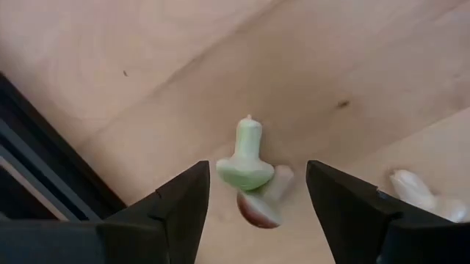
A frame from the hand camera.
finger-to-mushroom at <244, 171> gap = 10 millimetres.
